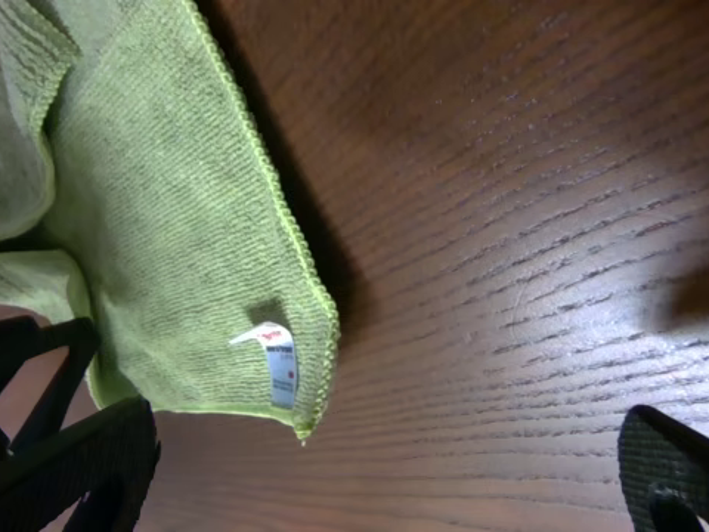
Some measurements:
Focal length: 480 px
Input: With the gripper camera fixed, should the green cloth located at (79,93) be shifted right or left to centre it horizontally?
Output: Right.
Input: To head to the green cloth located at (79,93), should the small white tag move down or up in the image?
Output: Up.
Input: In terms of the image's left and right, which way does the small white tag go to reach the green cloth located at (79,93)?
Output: Left.
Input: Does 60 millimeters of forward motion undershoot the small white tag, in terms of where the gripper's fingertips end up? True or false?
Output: True.
